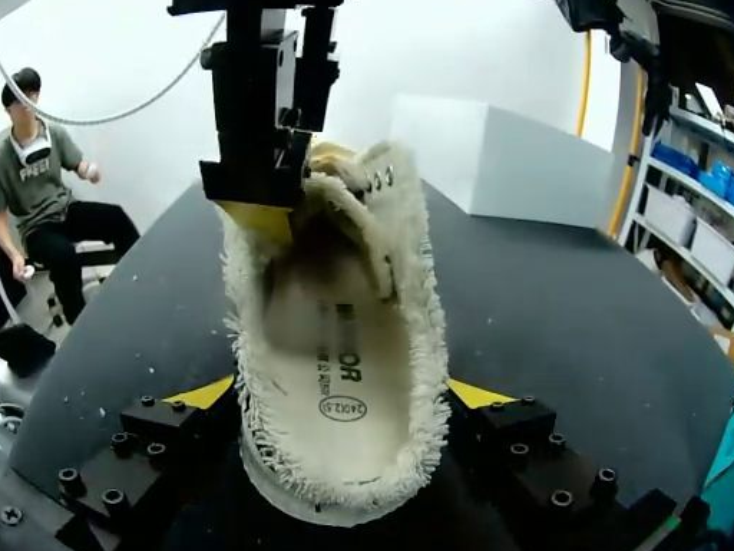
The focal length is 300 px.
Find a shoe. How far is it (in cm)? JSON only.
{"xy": [360, 220], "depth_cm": 13.1}
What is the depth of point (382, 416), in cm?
9.8
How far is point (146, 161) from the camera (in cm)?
129.1
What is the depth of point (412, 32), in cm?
110.4
